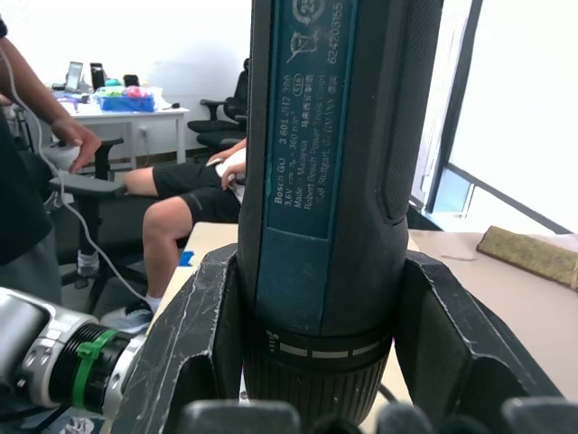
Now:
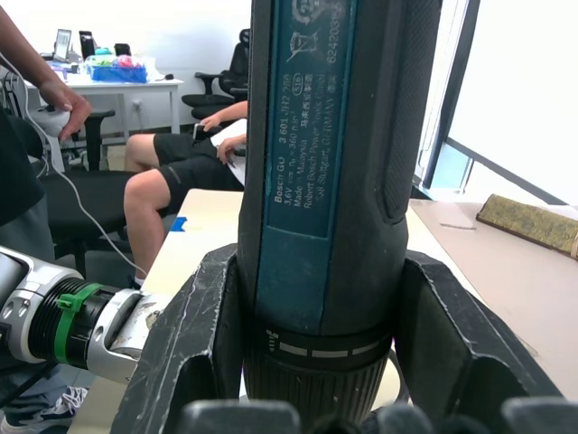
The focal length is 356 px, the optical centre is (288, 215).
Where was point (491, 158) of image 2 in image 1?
[492, 185]
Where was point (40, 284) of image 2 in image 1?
[61, 332]
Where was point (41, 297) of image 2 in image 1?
[62, 344]
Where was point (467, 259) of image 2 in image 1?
hidden
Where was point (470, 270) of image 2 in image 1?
hidden
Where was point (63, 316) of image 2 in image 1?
[82, 363]
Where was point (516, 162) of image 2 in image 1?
[516, 188]
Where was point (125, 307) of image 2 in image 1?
[137, 353]
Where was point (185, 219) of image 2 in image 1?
[192, 253]
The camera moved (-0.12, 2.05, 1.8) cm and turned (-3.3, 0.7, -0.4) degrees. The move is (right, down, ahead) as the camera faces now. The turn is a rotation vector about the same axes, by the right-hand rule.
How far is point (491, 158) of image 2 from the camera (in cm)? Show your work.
Same point in image 1: (492, 185)
Lens distortion: small
With the camera's turn undone = (492, 185) rotated by (3.3, -0.7, 0.4) degrees = (488, 166)
Shift in y = 166 - 158 = 8 px, too small to triangulate
Depth by eye ≈ 117.7 cm
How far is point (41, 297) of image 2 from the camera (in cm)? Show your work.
Same point in image 1: (62, 344)
Lens distortion: small
With the camera's turn undone = (62, 344) rotated by (3.3, -0.7, 0.4) degrees = (59, 321)
Shift in y = 321 - 297 = 24 px
Pixels from centre = 321 - 215 = 106 px
Depth = (focal length × move down - pixels from centre × move ahead) / shift = (356 × 2.05 - 106 × 1.8) / 24 = (729.8 - 190.8) / 24 = 539 / 24 = 22.5 cm
